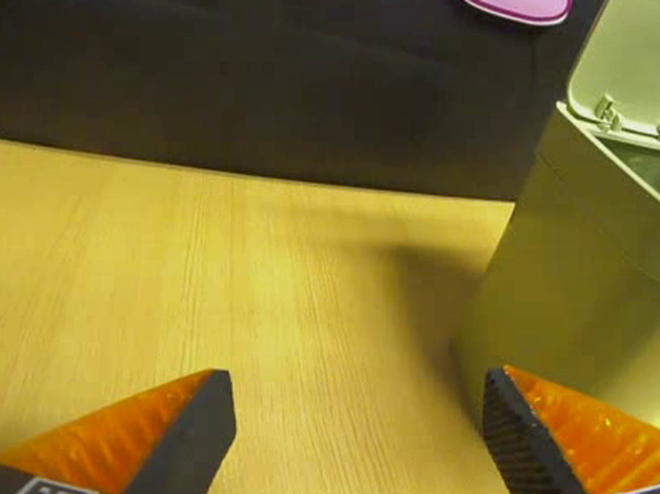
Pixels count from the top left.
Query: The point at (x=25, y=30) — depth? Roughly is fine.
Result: 18 in
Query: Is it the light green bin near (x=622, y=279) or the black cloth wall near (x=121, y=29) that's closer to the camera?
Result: the light green bin
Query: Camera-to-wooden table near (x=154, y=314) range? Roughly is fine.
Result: 19 in
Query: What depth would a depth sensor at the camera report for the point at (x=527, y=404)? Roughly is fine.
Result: 5 in
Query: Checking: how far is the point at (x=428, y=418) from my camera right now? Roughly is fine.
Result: 18 in
